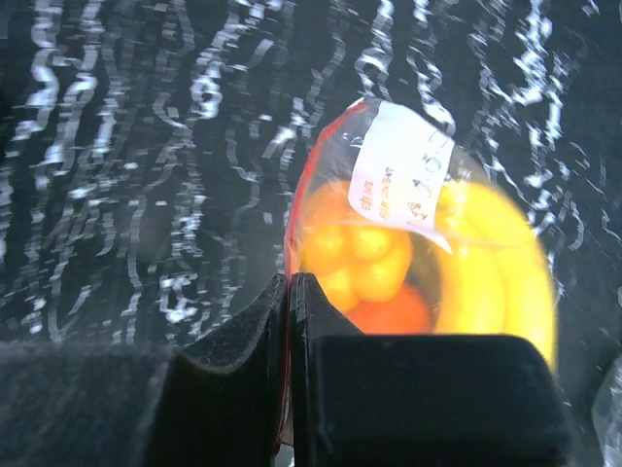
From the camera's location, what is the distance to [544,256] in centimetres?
32.1

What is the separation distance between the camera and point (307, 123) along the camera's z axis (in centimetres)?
35.2

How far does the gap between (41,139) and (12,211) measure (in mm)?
75

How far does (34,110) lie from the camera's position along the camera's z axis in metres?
0.377

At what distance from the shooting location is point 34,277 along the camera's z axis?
0.355 metres

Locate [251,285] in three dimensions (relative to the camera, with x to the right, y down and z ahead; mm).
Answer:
(-53, 43, 338)

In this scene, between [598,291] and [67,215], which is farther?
[67,215]

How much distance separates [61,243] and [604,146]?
498 mm

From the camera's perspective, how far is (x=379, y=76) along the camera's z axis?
35.3 centimetres

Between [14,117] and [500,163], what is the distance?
0.468m

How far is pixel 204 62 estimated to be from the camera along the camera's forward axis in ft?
1.210

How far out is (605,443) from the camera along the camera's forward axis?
29.8 cm

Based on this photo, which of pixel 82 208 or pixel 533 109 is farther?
pixel 82 208

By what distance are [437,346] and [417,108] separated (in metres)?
0.345

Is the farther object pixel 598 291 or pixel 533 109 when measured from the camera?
pixel 533 109

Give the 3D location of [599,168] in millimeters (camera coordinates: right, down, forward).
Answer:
(248, -59, 326)

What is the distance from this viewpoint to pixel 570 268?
0.318m

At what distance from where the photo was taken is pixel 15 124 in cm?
37.7

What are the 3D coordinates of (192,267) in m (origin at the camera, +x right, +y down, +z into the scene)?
(-0.107, 0.027, 0.344)

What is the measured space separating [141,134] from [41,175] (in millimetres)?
107

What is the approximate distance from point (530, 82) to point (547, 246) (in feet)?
0.487
